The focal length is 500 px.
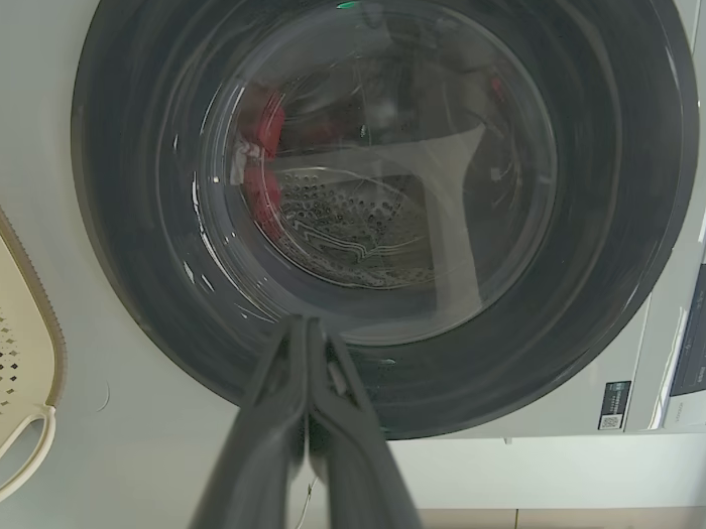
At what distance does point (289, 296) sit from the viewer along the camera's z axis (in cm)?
42.9

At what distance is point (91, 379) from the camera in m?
0.493

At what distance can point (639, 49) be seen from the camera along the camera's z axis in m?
0.284

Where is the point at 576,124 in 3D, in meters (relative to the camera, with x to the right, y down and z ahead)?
(0.143, -0.090, 0.324)

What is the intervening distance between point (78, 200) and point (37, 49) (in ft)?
0.356

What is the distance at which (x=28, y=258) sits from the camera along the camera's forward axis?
398 millimetres

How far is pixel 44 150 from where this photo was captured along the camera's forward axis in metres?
0.358

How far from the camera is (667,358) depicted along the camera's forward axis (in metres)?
0.424

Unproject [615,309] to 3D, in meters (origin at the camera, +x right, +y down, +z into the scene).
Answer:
(0.182, 0.031, 0.357)

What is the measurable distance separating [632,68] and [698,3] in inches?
2.09

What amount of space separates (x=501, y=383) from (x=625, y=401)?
5.21 inches

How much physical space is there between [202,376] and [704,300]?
0.406m

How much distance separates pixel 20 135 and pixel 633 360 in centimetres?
52.3

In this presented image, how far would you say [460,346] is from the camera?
1.326 feet

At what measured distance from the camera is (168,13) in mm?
288

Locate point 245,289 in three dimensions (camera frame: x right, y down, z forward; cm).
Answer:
(-9.1, 2.2, 41.4)

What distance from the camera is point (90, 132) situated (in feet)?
1.041

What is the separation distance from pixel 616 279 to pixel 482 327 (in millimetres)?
101
